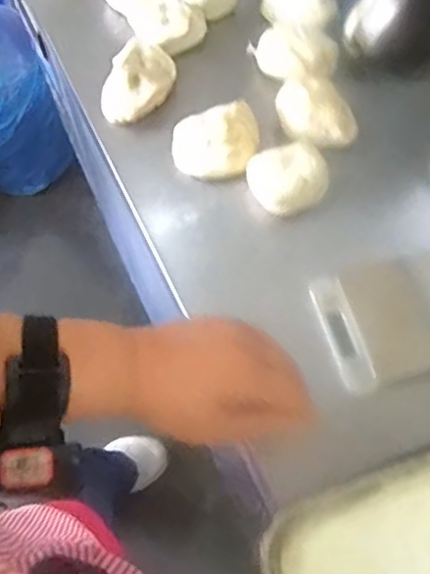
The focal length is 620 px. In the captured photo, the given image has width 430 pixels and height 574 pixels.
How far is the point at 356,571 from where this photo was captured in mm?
454

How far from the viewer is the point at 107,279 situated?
4.444ft

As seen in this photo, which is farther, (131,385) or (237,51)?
(237,51)

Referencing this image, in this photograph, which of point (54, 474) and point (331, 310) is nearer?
point (54, 474)

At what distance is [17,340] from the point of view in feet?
1.182

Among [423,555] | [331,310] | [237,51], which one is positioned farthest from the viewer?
[237,51]

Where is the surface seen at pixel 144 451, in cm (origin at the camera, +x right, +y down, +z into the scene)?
(-14.3, 32.3, 126.9)

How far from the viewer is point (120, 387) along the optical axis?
0.375 m

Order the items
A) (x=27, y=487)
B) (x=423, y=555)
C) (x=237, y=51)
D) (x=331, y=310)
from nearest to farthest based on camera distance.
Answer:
(x=27, y=487), (x=423, y=555), (x=331, y=310), (x=237, y=51)

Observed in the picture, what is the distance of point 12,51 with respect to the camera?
1205mm

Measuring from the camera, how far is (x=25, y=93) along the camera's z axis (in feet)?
3.979

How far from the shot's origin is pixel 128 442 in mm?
1288

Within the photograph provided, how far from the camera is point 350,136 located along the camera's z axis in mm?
607

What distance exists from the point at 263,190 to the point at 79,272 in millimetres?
888

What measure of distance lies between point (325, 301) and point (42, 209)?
41.91 inches

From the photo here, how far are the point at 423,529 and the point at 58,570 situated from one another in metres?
0.261

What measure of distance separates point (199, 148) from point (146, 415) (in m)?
0.306

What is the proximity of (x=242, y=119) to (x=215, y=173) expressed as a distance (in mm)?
58

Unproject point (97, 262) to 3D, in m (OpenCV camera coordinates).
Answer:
(-0.266, -0.060, 1.387)

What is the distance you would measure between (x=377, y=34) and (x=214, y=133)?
19.7 cm

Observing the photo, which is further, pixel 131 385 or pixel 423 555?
pixel 423 555

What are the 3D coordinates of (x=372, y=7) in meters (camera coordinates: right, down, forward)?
(0.155, -0.277, 0.594)

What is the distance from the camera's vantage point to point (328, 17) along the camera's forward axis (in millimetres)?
662
